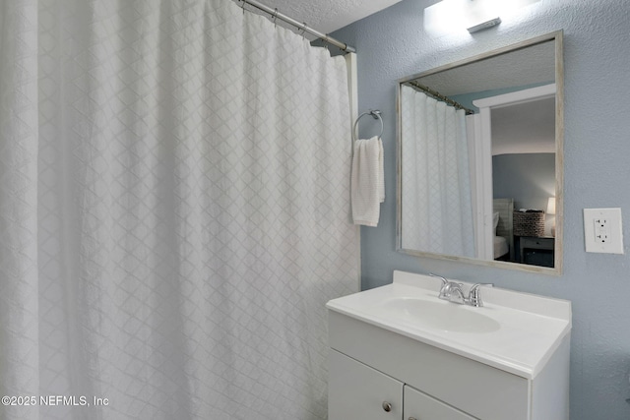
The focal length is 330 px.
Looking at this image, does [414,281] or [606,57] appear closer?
[606,57]

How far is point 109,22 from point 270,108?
627 mm

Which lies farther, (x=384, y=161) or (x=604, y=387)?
(x=384, y=161)

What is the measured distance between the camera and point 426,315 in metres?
1.42

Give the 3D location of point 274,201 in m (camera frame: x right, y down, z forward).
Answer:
(-0.18, -0.04, 1.47)

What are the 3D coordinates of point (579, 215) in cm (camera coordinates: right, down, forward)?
(94, 2, 116)

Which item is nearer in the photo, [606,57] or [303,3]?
[606,57]

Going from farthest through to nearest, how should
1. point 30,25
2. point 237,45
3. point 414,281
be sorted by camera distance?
1. point 414,281
2. point 237,45
3. point 30,25

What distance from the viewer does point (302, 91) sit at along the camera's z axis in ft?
5.18

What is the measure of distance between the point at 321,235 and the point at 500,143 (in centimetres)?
90

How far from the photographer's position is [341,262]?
1.77 metres

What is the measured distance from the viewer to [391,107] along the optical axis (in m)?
1.71

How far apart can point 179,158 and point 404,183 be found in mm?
1065

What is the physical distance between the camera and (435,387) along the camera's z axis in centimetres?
100

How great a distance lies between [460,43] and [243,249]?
1306 millimetres

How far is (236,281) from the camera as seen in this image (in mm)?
1343

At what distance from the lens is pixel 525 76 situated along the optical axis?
4.15 ft

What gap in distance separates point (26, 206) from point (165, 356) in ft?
2.18

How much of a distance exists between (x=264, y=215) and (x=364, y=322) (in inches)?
23.7

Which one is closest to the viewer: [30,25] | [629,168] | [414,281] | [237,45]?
[30,25]

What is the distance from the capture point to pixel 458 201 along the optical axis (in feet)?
4.89

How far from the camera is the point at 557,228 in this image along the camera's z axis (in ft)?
3.93

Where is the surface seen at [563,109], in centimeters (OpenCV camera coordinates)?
(89, -36, 118)
